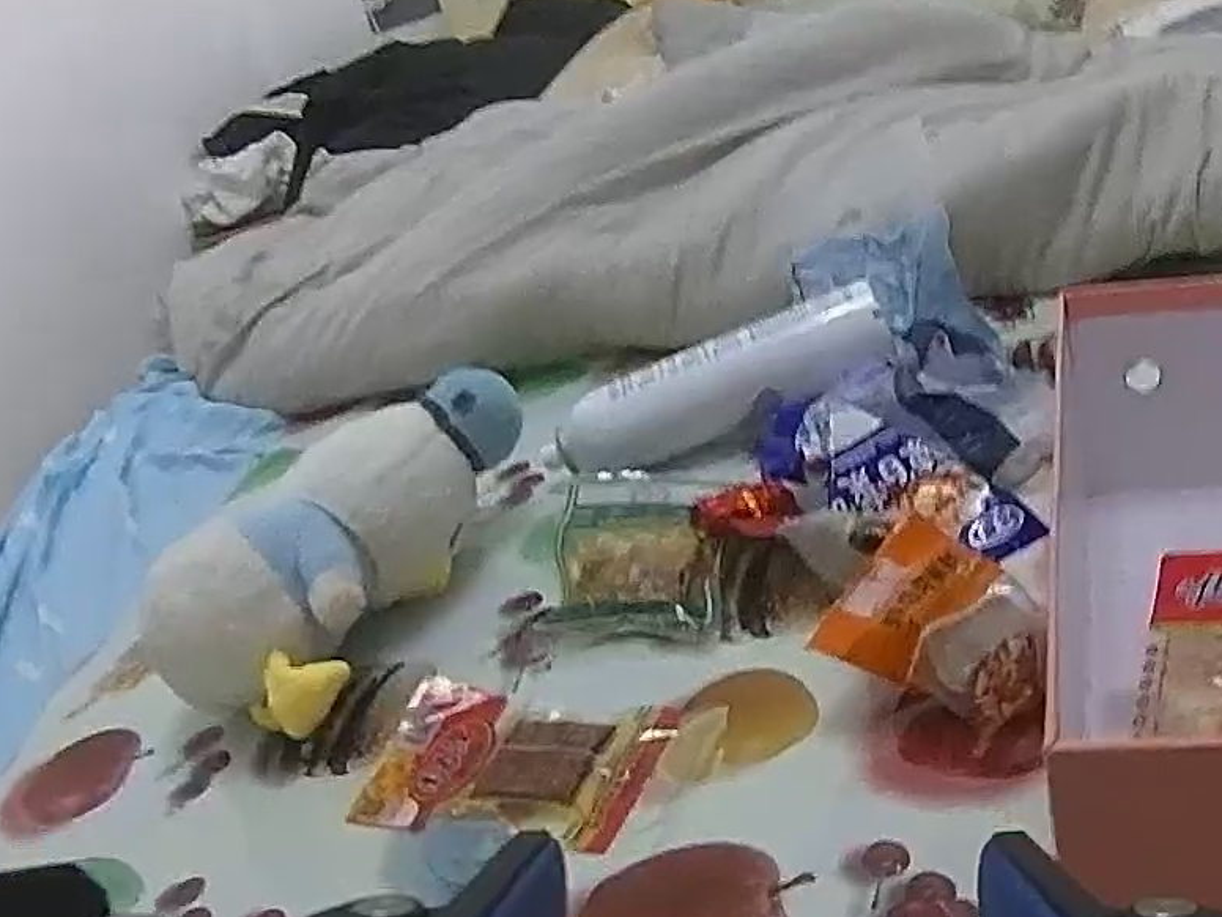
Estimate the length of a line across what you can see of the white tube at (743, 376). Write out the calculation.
Real size ~ 21.9 cm
Opposite edges: (557, 451), (882, 321)
Size in the image = sqrt((882 - 557)**2 + (451 - 321)**2) = 350 px
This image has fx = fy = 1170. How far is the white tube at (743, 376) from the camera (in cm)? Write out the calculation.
Distance = focal length * real size / size in the image = 1170 * 21.9 / 350 = 73.2 cm
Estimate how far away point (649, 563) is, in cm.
62.6
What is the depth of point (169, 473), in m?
0.956
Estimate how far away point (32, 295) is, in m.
1.542
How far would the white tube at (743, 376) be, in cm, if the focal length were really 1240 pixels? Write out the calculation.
Distance = focal length * real size / size in the image = 1240 * 21.9 / 350 = 77.6 cm
